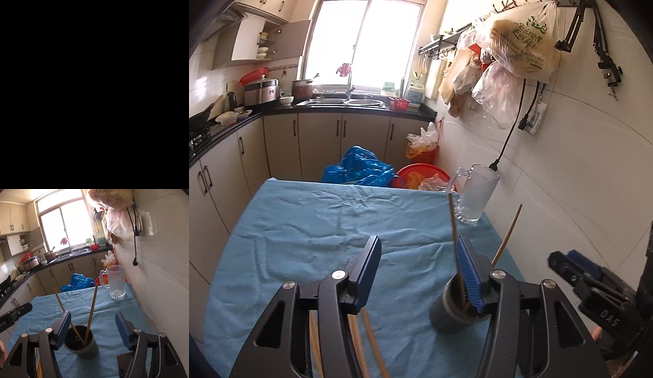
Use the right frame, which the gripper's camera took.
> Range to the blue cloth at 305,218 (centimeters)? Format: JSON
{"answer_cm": 35.0}
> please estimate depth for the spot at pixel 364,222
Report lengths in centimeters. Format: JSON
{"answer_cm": 39.5}
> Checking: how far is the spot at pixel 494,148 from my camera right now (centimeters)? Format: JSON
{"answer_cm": 67.2}
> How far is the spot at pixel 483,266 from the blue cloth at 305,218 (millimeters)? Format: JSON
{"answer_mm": 400}
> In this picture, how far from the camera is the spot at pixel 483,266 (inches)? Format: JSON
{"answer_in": 3.4}
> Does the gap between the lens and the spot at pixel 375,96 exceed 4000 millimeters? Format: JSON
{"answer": false}
